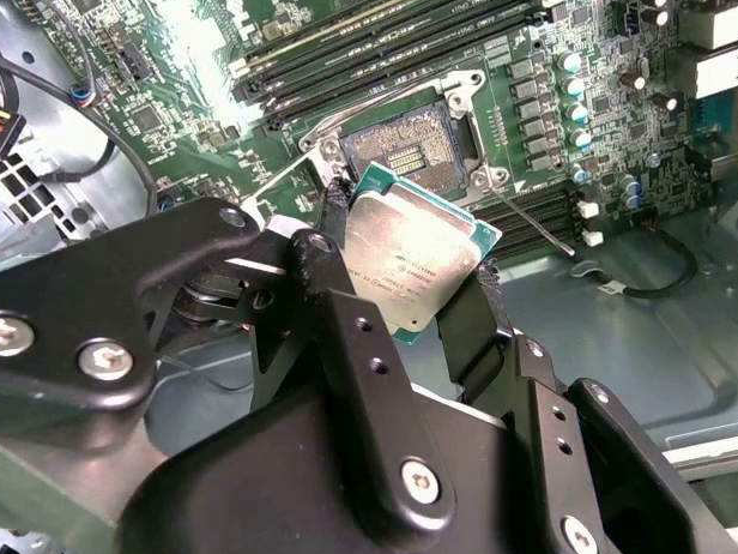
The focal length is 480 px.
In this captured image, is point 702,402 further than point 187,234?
Yes

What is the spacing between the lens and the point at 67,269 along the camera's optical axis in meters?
0.07

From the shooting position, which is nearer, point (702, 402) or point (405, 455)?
point (405, 455)

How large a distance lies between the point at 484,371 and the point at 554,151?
0.18 m

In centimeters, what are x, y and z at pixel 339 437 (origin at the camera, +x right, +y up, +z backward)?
(-0.4, -2.4, -7.1)

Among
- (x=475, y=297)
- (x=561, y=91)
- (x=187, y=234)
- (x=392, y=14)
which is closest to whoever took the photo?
(x=187, y=234)

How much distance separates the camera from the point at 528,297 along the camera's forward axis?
0.927 ft

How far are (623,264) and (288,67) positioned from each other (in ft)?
0.70

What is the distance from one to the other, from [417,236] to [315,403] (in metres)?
0.08

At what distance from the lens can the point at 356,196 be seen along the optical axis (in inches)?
5.67

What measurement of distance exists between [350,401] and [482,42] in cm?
21.2

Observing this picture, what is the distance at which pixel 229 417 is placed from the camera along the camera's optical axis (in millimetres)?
292

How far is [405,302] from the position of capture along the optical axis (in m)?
0.15

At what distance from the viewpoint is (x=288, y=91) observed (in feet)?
0.78

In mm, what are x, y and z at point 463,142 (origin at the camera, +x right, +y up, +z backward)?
(51, 73, -256)

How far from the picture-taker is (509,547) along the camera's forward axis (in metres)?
0.07

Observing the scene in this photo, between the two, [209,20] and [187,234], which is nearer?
[187,234]

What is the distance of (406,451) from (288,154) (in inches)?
8.75

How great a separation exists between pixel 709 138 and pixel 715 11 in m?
0.07

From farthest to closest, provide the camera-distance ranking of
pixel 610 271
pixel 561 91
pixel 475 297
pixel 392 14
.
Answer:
pixel 610 271 → pixel 561 91 → pixel 392 14 → pixel 475 297

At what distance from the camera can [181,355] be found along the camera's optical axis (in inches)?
14.00

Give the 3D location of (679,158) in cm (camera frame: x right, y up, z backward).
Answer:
(17.4, 6.6, -26.1)

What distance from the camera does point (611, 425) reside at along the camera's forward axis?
0.10 metres
